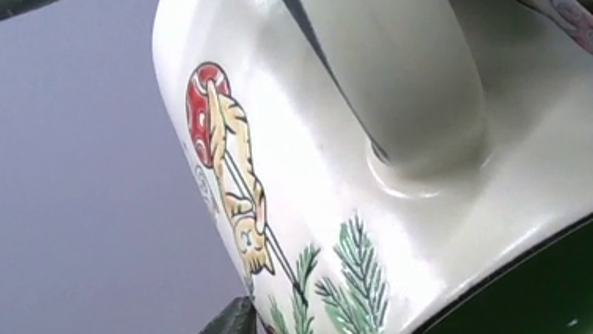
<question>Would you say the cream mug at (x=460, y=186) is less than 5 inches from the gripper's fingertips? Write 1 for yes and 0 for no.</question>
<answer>1</answer>
